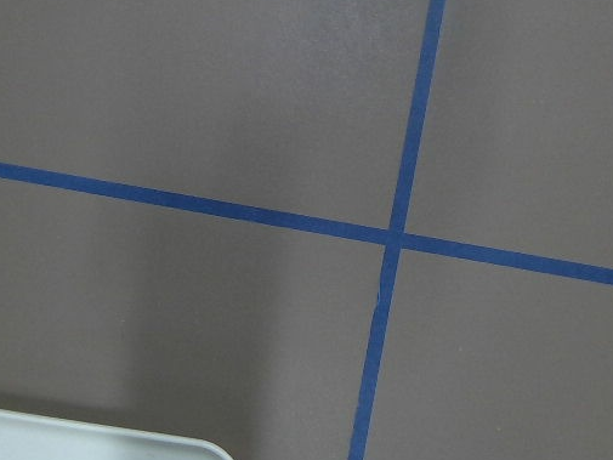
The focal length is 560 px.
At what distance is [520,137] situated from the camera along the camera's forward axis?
372mm

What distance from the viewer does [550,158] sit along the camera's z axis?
0.371 metres

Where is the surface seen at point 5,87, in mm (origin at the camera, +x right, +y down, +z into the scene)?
(-205, -97, 373)

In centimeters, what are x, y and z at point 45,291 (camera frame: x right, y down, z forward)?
(-17.5, 4.1, 36.7)

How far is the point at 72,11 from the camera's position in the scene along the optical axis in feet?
1.233

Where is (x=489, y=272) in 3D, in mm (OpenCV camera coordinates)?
(118, 28, 368)

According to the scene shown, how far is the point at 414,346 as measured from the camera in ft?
1.200

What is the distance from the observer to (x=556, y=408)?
1.195ft

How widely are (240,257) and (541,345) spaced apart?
203 mm

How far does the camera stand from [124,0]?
0.376 m

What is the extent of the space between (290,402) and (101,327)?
13.5 centimetres

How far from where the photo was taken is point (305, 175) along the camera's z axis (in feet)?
1.216

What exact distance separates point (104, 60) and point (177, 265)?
147 millimetres

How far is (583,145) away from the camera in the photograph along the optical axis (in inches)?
14.63

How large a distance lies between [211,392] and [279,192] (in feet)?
0.457

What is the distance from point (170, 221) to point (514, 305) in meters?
0.231

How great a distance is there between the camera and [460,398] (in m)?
0.364

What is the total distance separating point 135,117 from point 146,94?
0.017 m
